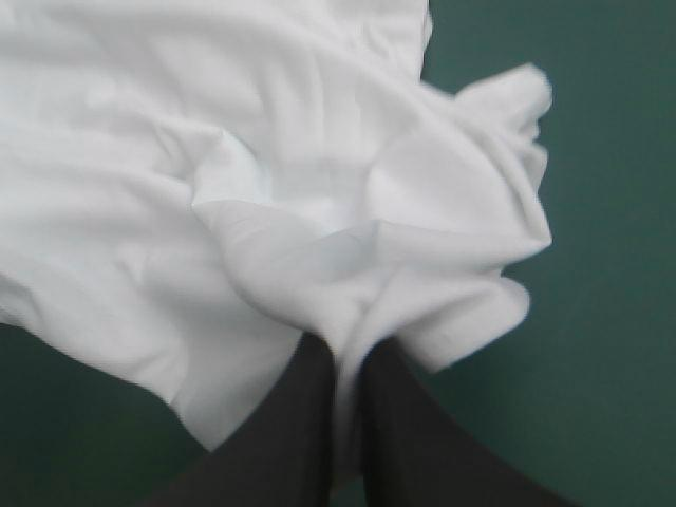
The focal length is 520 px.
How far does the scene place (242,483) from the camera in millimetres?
64

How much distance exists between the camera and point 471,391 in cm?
25.2

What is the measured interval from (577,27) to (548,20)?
0.049ft

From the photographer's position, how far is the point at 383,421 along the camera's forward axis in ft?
0.266

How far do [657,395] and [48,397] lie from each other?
12.20 inches

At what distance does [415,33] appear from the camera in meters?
0.279

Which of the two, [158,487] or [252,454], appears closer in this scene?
[252,454]

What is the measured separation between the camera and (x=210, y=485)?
6.3 cm

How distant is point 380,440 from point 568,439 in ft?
0.661

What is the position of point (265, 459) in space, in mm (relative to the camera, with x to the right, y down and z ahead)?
(-10, 31, 70)

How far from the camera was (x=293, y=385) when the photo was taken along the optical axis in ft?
0.301

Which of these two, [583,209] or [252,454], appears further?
[583,209]

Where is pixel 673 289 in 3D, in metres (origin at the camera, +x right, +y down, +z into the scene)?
(0.156, 0.028, 0.244)

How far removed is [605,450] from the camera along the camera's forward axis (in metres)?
0.238

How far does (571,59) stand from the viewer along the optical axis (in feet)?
0.901

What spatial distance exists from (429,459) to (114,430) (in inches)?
10.31

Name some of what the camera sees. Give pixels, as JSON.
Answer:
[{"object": "T-shirt", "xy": [212, 158]}]
